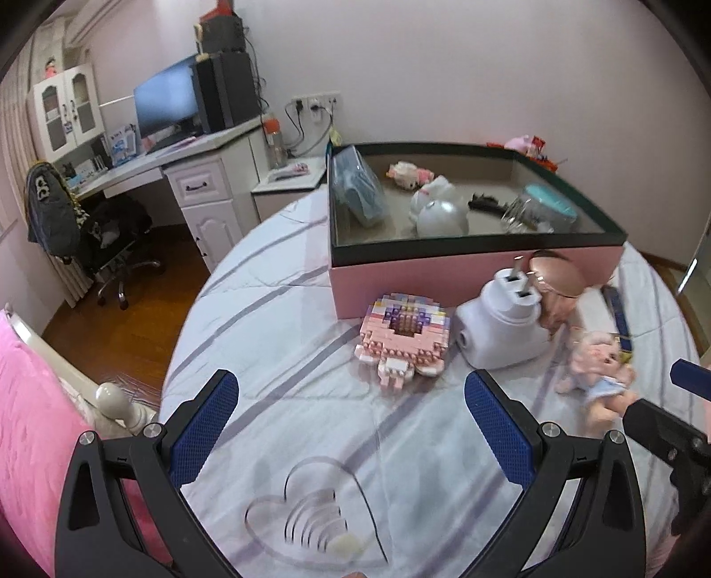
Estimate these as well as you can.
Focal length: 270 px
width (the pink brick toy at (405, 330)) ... 5.1 centimeters
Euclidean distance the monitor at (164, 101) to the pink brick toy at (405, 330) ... 170.6 centimeters
